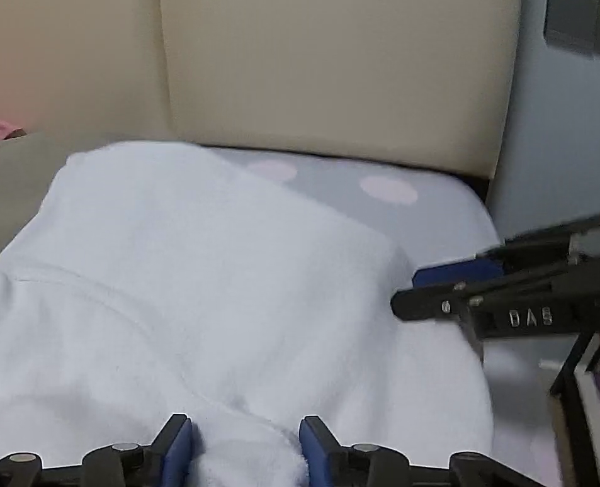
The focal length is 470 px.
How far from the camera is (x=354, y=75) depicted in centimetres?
54.8

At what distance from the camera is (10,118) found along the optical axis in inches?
25.31

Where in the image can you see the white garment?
(184, 301)

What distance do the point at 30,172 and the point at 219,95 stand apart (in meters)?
0.29

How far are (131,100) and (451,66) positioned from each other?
0.42m

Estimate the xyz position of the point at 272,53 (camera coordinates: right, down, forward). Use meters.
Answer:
(-0.028, -0.237, 0.549)

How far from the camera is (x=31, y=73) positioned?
0.60 m

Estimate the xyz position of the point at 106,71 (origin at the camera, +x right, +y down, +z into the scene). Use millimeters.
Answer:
(-260, -250, 589)

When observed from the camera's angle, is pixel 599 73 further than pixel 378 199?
Yes

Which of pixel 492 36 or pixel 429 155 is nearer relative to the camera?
pixel 492 36

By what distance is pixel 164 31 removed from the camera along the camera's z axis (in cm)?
55.1

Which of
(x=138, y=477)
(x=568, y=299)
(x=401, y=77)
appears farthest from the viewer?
(x=401, y=77)

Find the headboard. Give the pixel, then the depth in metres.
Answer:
[308,24], 0.523 metres

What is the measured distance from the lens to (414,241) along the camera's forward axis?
0.42 meters

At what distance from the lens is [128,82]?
1.952 ft

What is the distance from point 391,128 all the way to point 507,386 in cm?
38.1

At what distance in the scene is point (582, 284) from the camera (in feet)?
0.57

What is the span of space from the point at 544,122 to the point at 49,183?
645mm

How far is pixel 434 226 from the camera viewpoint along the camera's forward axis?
441 mm
